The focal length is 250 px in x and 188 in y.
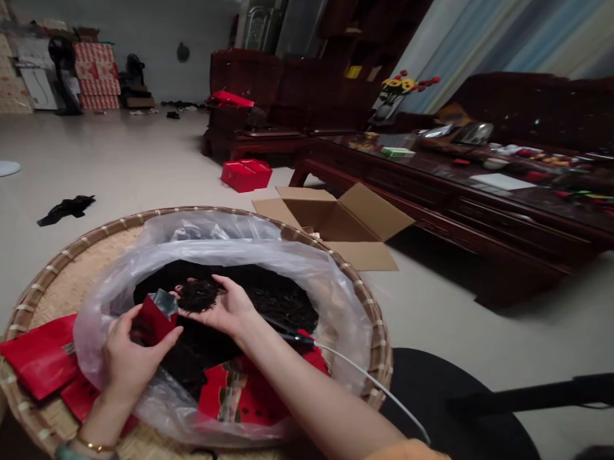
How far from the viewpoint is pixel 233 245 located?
0.454 metres

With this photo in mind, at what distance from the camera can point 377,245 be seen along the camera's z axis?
1.128 m

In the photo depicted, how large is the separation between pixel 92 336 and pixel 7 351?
0.495 ft

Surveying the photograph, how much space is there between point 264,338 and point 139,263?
0.230m

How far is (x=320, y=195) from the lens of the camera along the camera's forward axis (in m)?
1.480

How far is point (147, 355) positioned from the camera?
0.895ft

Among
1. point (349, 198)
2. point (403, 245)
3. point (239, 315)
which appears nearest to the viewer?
point (239, 315)

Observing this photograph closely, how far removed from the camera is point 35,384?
252 mm

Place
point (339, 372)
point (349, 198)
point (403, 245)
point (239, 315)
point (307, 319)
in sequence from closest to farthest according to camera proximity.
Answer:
point (239, 315) → point (339, 372) → point (307, 319) → point (349, 198) → point (403, 245)

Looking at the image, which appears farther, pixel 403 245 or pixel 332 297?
pixel 403 245

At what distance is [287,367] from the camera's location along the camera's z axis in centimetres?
33.9

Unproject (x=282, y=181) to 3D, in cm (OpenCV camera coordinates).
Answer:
(-18.0, -49.2, 195.1)

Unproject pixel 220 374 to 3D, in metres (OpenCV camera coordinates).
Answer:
(-0.122, 0.281, 0.363)

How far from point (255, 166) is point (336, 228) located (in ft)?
2.801

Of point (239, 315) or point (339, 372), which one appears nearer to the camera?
point (239, 315)

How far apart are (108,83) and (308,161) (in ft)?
14.006

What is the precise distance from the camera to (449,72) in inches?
113.38

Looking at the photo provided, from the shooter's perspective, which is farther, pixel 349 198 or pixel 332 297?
pixel 349 198

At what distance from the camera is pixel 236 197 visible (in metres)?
1.680

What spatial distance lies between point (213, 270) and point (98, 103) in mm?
5123

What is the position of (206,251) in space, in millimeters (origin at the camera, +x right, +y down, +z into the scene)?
(-160, 48, 392)

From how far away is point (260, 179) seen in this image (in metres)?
1.811

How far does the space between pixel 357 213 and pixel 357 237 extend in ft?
0.476
